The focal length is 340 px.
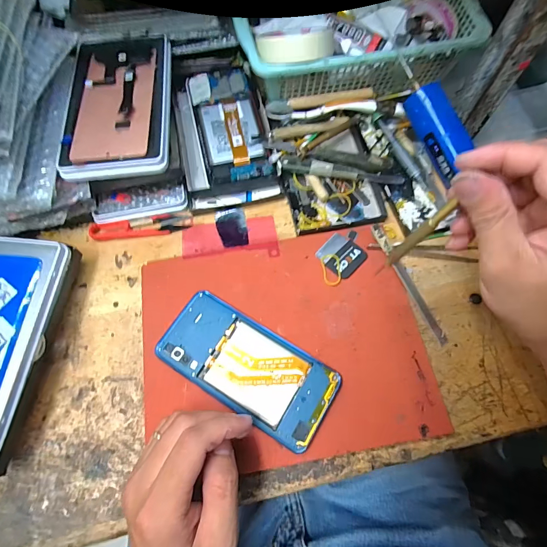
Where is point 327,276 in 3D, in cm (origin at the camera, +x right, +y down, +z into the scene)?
(5.4, 0.3, 33.6)

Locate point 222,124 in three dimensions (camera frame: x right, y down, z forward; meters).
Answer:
(-0.056, -0.166, 0.377)

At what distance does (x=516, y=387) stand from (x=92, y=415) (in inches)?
14.78

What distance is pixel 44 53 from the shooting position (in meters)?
0.31

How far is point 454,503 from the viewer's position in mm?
390

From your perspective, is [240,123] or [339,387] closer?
[339,387]

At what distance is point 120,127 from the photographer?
32.4 cm

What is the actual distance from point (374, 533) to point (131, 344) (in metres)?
0.33

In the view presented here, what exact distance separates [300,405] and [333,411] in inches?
1.20

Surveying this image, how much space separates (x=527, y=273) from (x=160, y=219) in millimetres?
322

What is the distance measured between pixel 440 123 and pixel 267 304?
0.813ft

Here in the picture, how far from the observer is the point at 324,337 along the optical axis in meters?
0.32

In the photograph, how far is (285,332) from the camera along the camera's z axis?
317mm

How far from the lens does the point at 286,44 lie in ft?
1.17

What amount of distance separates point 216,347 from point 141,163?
183mm

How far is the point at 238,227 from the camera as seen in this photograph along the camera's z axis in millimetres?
364

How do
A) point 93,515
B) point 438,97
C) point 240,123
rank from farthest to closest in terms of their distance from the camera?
point 240,123 → point 438,97 → point 93,515

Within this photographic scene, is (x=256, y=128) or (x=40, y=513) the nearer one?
(x=40, y=513)

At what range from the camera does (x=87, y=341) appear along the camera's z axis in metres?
0.32

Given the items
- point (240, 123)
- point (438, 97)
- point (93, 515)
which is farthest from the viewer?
point (240, 123)

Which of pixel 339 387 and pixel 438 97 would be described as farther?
pixel 438 97

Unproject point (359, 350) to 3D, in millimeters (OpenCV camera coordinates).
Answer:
(79, 71, 311)

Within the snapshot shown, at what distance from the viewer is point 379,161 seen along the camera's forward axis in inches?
14.17
